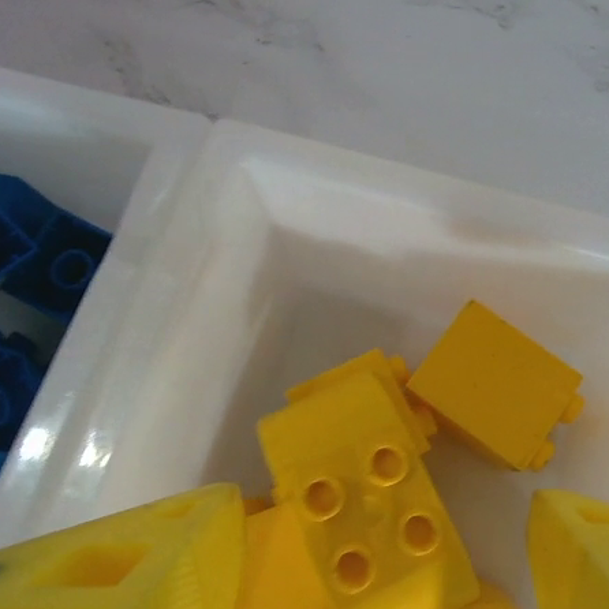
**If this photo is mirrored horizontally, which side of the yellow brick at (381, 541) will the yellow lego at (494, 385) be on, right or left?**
left

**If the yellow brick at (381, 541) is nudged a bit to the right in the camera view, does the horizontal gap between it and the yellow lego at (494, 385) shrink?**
yes

